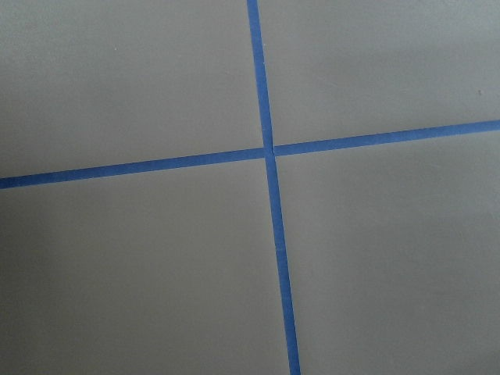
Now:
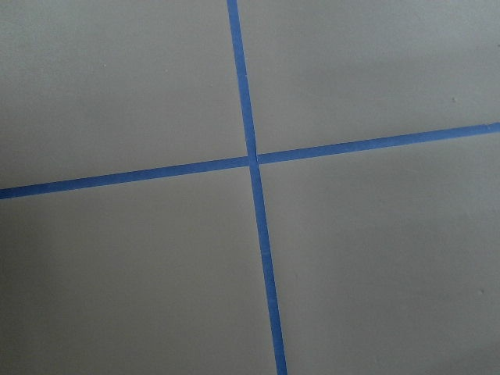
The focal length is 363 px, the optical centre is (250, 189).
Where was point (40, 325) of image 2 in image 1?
[44, 320]
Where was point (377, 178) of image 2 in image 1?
[398, 173]
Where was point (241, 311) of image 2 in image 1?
[254, 308]
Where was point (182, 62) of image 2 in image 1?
[196, 48]
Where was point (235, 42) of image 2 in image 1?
[252, 27]
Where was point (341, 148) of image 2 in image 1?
[362, 140]
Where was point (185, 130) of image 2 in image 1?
[199, 119]
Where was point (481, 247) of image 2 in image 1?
out of view
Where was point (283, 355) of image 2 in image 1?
[297, 354]
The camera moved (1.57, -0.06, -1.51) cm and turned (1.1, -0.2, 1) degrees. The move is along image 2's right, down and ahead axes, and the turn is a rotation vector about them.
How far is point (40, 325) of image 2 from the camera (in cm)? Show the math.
Match in image 1: (44, 320)
Lens distortion: small
Without the rotation = (44, 320) rotated by (-1.1, 0.2, -1) degrees = (47, 331)
Shift in x = 47 - 40 = 7 px, too small to triangulate
Estimated depth: about 35.6 cm
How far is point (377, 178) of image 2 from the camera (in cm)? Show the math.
Match in image 1: (398, 173)
Lens distortion: small
Without the rotation = (398, 173) rotated by (-1.1, 0.2, -1) degrees = (399, 177)
Shift in x = 399 - 377 = 22 px
Pixels from centre = 399 - 250 = 149 px
Depth = (focal length * move right - pixels from centre * move ahead) / shift = (363 * 1.57 - 149 * (-1.51)) / 22 = (569.91 - (-224.99)) / 22 = 794.9 / 22 = 36.1 cm
